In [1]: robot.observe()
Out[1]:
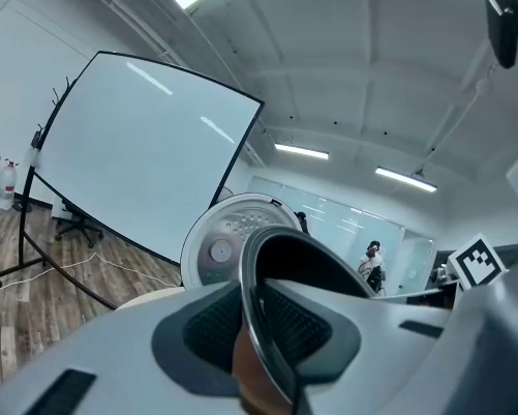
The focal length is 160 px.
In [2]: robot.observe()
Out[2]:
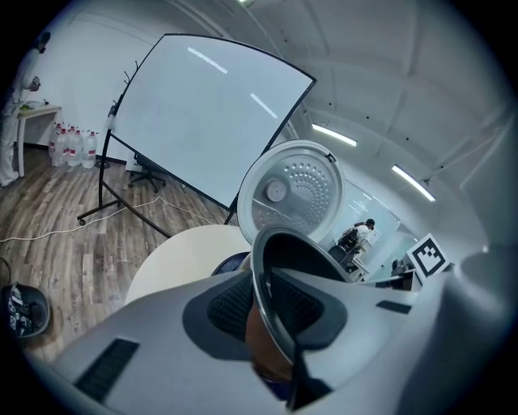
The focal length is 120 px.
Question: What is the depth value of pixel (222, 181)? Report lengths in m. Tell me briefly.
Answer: 0.62 meters.

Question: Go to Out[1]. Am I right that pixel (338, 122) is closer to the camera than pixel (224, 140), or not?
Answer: Nope

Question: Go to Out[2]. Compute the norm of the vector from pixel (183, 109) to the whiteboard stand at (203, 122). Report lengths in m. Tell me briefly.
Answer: About 0.15 meters, straight-line.

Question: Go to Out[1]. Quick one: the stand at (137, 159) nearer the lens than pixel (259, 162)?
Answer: Yep

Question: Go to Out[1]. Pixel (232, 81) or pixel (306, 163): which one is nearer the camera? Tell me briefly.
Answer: Pixel (232, 81) is nearer.

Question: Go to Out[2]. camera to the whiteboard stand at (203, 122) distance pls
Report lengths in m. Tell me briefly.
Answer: 0.51 meters, roughly.

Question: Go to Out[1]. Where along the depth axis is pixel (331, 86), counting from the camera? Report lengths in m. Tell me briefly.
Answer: About 2.25 meters.

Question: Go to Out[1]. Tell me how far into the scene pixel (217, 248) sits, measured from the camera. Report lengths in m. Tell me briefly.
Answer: The camera is 0.26 meters from pixel (217, 248).

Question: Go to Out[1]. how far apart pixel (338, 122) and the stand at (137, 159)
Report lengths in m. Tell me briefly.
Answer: approx 3.77 meters

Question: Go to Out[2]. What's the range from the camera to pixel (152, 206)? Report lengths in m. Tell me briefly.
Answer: I'd estimate 1.31 meters.

